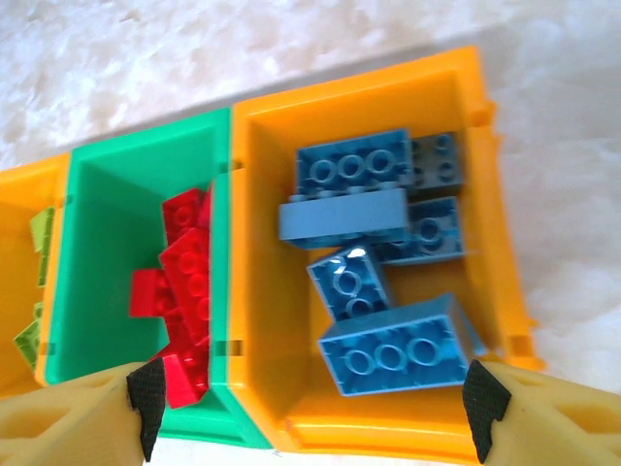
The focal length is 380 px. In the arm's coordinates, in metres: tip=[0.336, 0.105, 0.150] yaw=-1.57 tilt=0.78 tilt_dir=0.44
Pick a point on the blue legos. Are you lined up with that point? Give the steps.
Blue legos: at (388, 354)
Where the gripper would land if it went straight down: (387, 357)
Offset right in the picture ~ 0.001 m
Offset up in the picture ~ 0.001 m
Picture right, in the arm's axes = (cos(yaw), sin(yaw)) = (cos(-1.57), sin(-1.57)) = (0.001, -1.000)
Picture up, in the arm's axes = (-sin(yaw), cos(yaw)) = (1.000, 0.001)
Move = offset right * picture right + offset up * picture up = 0.001 * (0.001, -1.000) + 0.001 * (1.000, 0.001) = (0.001, -0.001) m
New position = tip + move = (0.336, 0.105) + (0.001, -0.001) = (0.337, 0.104) m
Length of the move = sqrt(0.001**2 + (-0.001)**2) = 0.001 m
Lined up (within 0.02 m)? 0.001 < 0.02, so yes
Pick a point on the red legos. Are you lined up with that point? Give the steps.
Red legos: at (189, 272)
Where the gripper would land if it went straight down: (387, 357)
Offset right in the picture ~ -0.116 m
Offset up in the picture ~ 0.046 m
Picture right, in the arm's axes = (cos(yaw), sin(yaw)) = (cos(-1.57), sin(-1.57)) = (0.001, -1.000)
Picture up, in the arm's axes = (-sin(yaw), cos(yaw)) = (1.000, 0.001)
Move = offset right * picture right + offset up * picture up = -0.116 * (0.001, -1.000) + 0.046 * (1.000, 0.001) = (0.046, 0.116) m
New position = tip + move = (0.336, 0.105) + (0.046, 0.116) = (0.382, 0.221) m
Length of the move = sqrt(0.046**2 + 0.116**2) = 0.125 m
Lined up (within 0.02 m)? 0.125 >= 0.02, so no
